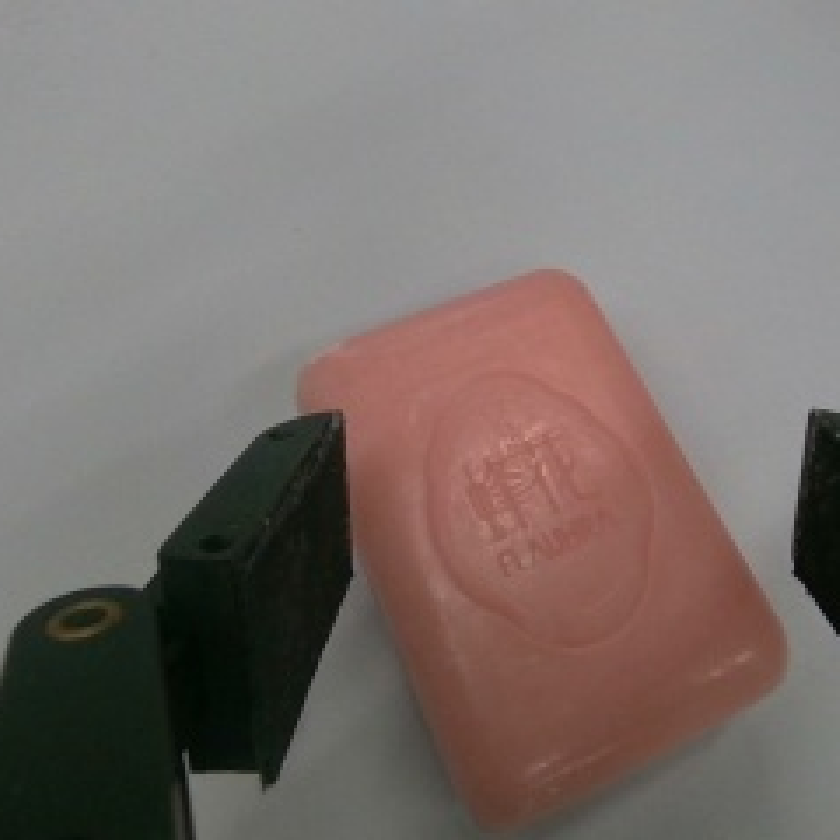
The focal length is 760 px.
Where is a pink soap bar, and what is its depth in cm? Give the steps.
Position in the image: (589, 631)
Edges: (421, 312), (643, 757)
Apparent size = √((643 - 421)² + (757 - 312)²) = 497 px
Real size ≈ 7.5 cm
Distance from the camera = focal length · real size / apparent size = 760 · 7.5 / 497 = 11.5 cm
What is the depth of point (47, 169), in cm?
16.2
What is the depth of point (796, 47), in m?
0.192
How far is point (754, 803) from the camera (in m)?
0.125
